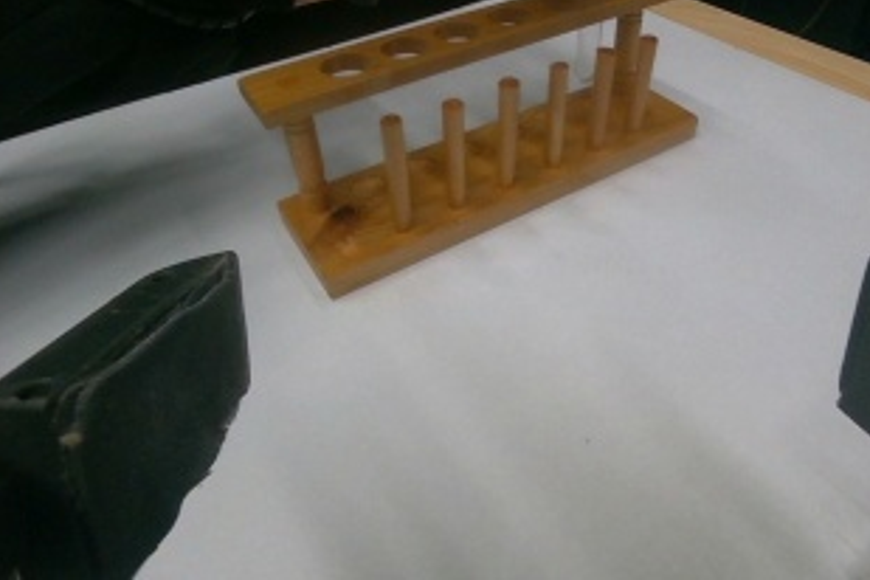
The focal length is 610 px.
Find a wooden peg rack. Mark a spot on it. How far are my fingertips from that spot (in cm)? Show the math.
Where the fingertips would meet: pixel (528, 277), depth: about 11.2 cm
Wooden peg rack: pixel (370, 221), depth: about 30.4 cm
Forward = object depth - fingertip depth = 30.4 - 11.2 = 19.2 cm
Right of the fingertips: about -6.3 cm
Down from the fingertips: about -1.7 cm
Straight-line distance = sqrt(forward^2 + right^2 + down^2) = sqrt(19.2^2 + (-6.3)^2 + (-1.7)^2) = 20.3 cm
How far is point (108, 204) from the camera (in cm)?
34.4
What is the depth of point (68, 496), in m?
0.056
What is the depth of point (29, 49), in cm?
25.7
